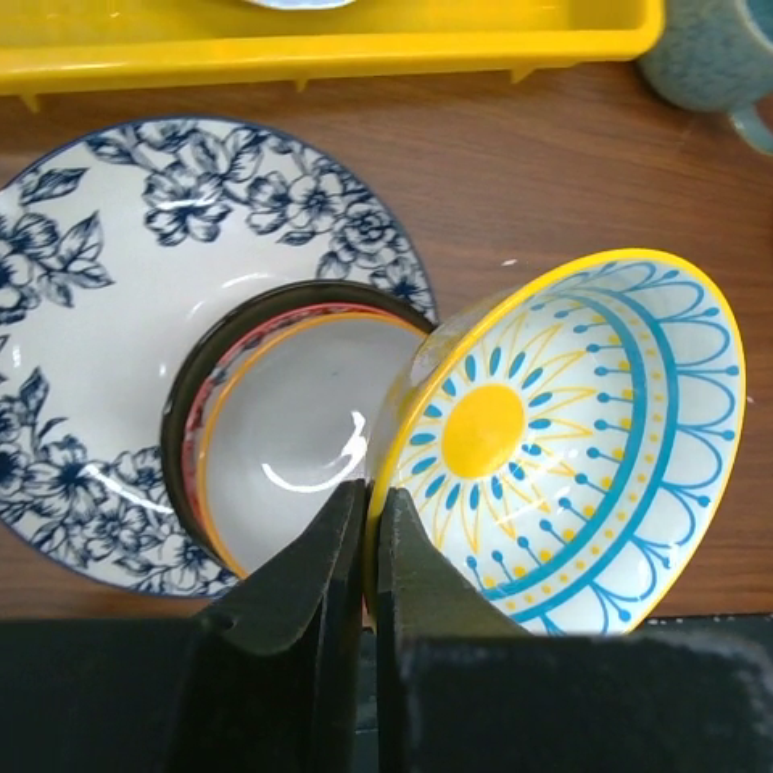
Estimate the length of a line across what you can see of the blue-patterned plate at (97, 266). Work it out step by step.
Physical size ≈ 20.5 cm
Edges: (10, 527), (301, 142)
Size in pixels = √((301 − 10)² + (527 − 142)²) = 483 px
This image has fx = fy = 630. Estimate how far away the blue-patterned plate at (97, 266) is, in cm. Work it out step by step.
Depth = focal length × physical size ÷ size in pixels = 630 × 20.5 ÷ 483 = 26.7 cm
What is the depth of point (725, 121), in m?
0.416
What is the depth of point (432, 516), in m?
0.184
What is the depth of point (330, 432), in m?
0.259
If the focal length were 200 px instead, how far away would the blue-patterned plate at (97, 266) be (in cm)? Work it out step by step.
Depth = focal length × physical size ÷ size in pixels = 200 × 20.5 ÷ 483 = 8.5 cm
